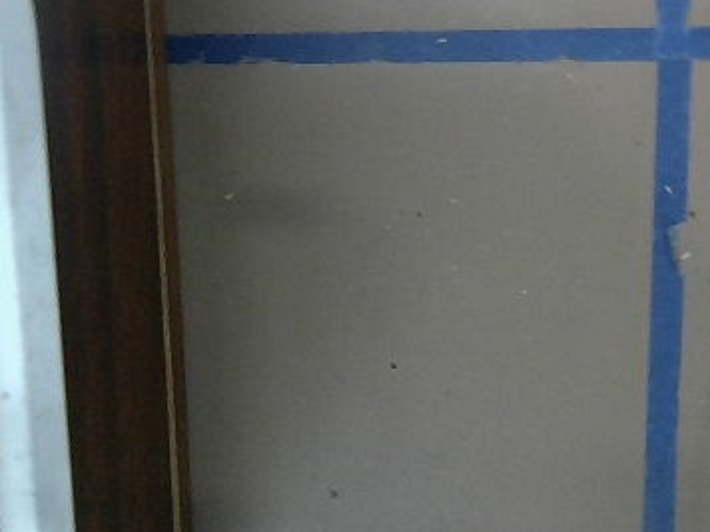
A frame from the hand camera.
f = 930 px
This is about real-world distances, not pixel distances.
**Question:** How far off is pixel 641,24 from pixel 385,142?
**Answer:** About 0.085m.

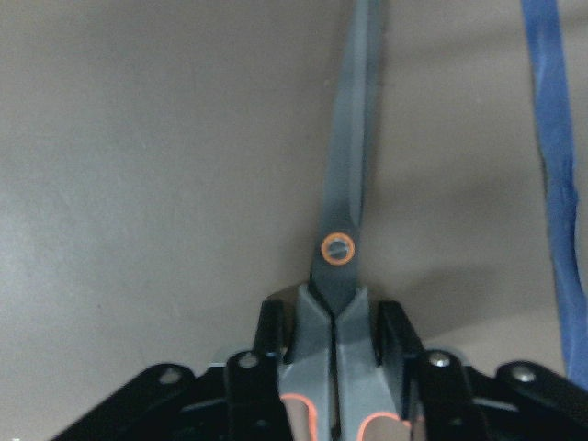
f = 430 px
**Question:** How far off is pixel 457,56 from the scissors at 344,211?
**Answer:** About 0.058m.

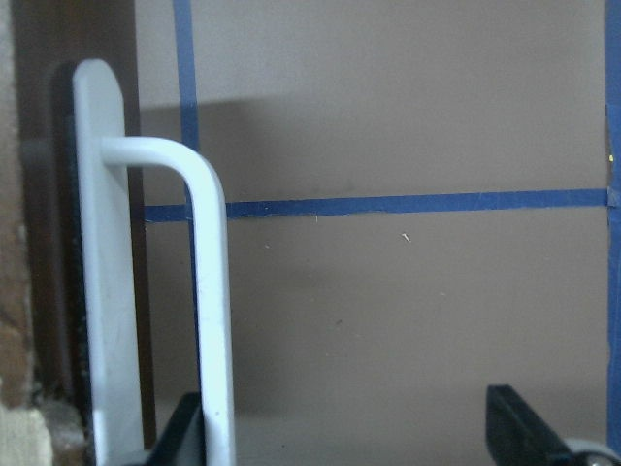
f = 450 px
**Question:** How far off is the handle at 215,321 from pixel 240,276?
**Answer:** About 0.142m.

